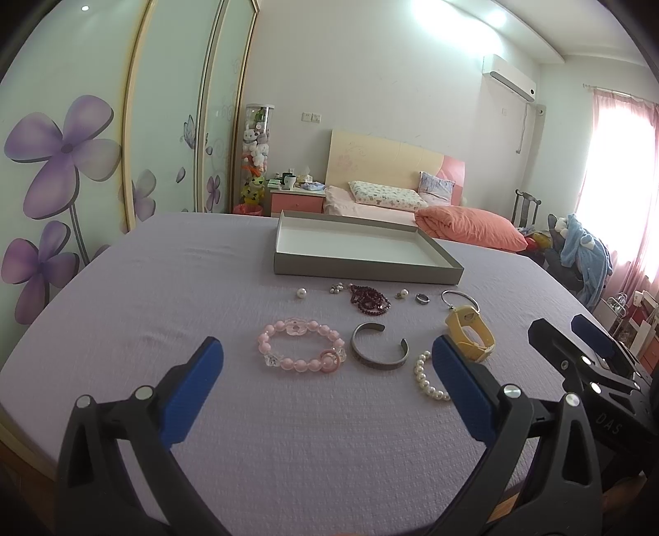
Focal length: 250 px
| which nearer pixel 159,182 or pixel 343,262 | pixel 343,262 |
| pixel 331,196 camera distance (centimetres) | 204.3 |
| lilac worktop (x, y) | 124,309 |
